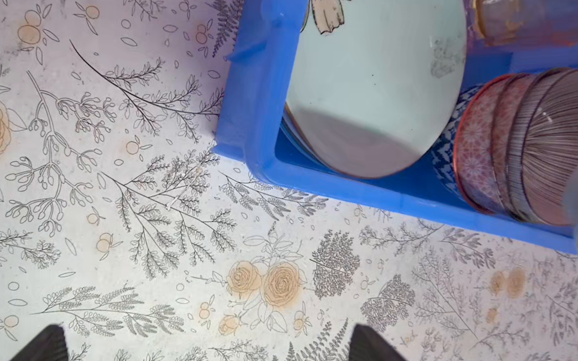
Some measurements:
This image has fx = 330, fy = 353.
Q: Between the spot at (419, 304) and the spot at (270, 170), what's closest to the camera?
Options: the spot at (270, 170) | the spot at (419, 304)
A: the spot at (270, 170)
Q: Depth order question: does the spot at (96, 257) come after the spot at (395, 322) going away from the camera?
Options: Yes | No
A: No
Q: distance camera the spot at (428, 121)
Options: 12.7 inches | 7.0 inches
A: 12.7 inches
Q: Estimate how far from the lens the spot at (249, 183) is.
Options: 5.5 inches | 1.4 inches | 2.7 inches | 10.9 inches
A: 10.9 inches
Q: Would you say the spot at (543, 301) lies more than 50 inches from where the camera is?
Options: Yes | No
A: No
Q: Quick check: how far is the spot at (428, 121) from the spot at (543, 301)?
Options: 15.2 inches | 26.6 inches | 8.7 inches | 46.6 inches
A: 15.2 inches
Q: How long would a straight line from the spot at (96, 257) to the spot at (419, 304) be?
Options: 20.6 inches | 13.9 inches | 30.6 inches
A: 13.9 inches
Q: Can you estimate how far the spot at (395, 322) is from the spot at (270, 170)?
Options: 11.8 inches | 6.0 inches
A: 11.8 inches
